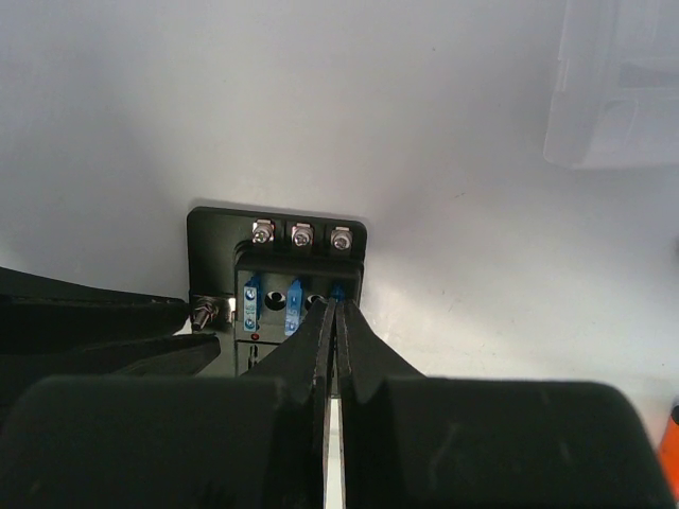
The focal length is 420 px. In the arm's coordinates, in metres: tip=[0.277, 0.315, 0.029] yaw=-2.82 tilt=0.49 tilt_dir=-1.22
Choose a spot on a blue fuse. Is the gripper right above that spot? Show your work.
Blue fuse: pixel (250, 291)
Spot straight below the gripper: (328, 292)
Gap right in the picture ≈ -0.029 m
Gap up in the picture ≈ 0.002 m
Picture right, in the arm's axes = (cos(yaw), sin(yaw)) = (cos(-2.82), sin(-2.82)) = (-0.949, -0.316)
Picture up, in the arm's axes = (-sin(yaw), cos(yaw)) = (0.316, -0.949)
Move = gap right × picture right + gap up × picture up = -0.029 × (-0.949, -0.316) + 0.002 × (0.316, -0.949) = (0.028, 0.007) m
New position = tip + move = (0.277, 0.315) + (0.028, 0.007) = (0.305, 0.322) m
Distance to move = √(0.028² + 0.007²) = 0.029 m
Lined up (within 0.02 m)? 0.029 ≥ 0.02, so no
